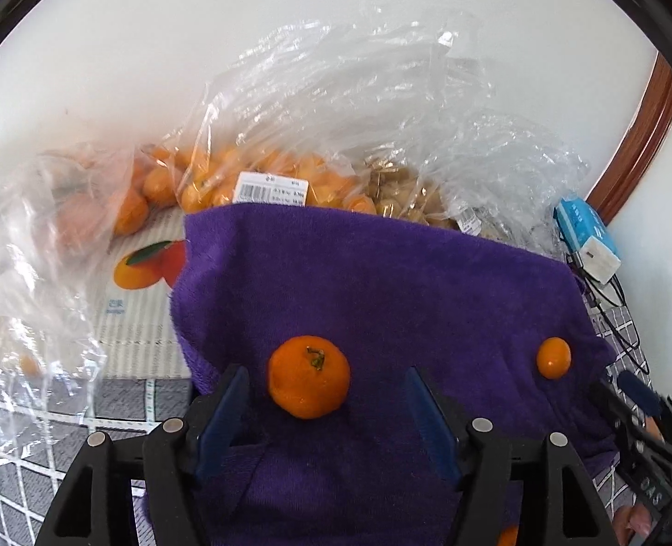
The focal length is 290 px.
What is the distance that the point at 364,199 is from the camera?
22.9cm

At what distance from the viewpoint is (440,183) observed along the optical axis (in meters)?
0.235

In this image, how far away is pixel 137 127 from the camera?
0.212 metres

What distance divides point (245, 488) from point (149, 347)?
10.2 centimetres

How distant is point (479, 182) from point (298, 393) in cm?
25.1

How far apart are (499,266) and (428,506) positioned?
0.197 m

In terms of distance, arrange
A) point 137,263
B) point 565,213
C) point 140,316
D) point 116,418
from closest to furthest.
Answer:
point 116,418, point 140,316, point 137,263, point 565,213

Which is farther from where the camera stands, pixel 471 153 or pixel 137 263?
pixel 471 153

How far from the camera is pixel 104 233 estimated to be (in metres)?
0.130

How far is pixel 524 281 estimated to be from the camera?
0.228m

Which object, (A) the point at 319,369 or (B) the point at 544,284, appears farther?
(B) the point at 544,284

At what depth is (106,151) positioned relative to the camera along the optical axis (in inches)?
6.71

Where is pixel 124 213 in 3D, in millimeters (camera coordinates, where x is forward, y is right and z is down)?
(177, -166, -51)

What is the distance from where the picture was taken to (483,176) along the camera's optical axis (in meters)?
0.257

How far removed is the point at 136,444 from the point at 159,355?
10.0 cm

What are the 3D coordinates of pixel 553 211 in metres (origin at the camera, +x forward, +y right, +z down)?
(0.376, 0.371, -0.114)

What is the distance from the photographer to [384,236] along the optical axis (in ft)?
0.652

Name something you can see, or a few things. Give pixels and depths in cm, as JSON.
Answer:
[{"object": "folded purple terry towel", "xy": [379, 288], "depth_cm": 19.9}, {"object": "round stemmed mandarin", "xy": [309, 376], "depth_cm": 12.2}]
